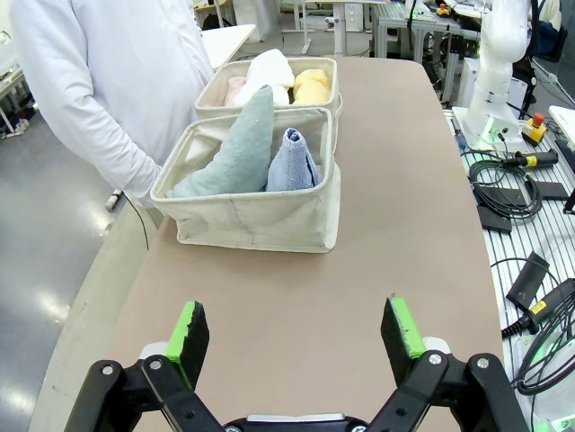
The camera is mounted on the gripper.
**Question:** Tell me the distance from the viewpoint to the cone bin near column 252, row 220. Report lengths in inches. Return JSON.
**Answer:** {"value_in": 19.0}

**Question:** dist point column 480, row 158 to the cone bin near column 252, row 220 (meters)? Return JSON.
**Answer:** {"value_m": 0.741}

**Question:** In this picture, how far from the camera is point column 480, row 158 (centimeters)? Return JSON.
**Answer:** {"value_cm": 83.8}

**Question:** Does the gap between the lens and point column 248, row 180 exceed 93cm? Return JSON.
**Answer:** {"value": false}

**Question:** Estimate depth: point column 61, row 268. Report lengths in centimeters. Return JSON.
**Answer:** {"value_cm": 168.4}

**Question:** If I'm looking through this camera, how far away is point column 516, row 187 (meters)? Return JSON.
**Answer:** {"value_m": 0.741}

